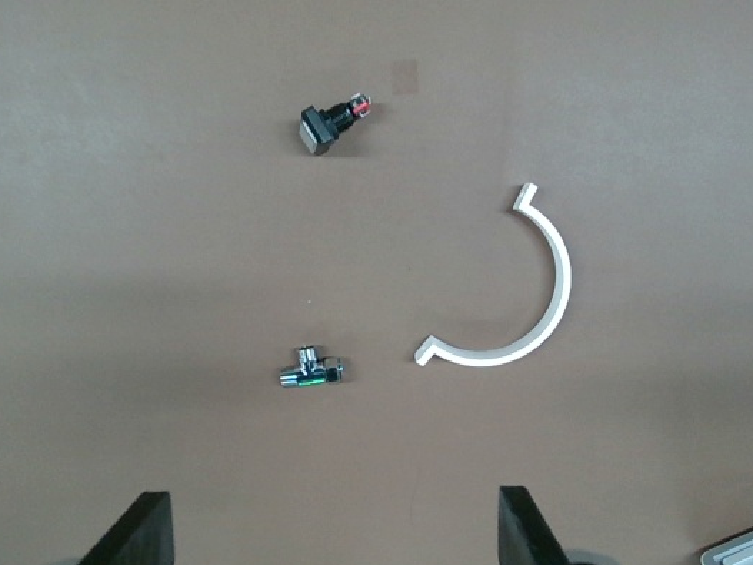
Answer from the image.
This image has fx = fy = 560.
Give a pixel on the black connector, and its distance along the optical axis in m. Answer "none" if you can't see it. <330, 123>, 0.47 metres
Point to a metal fitting, then give the depth in m. Answer "none" if you can't see it. <309, 368>, 0.52 metres
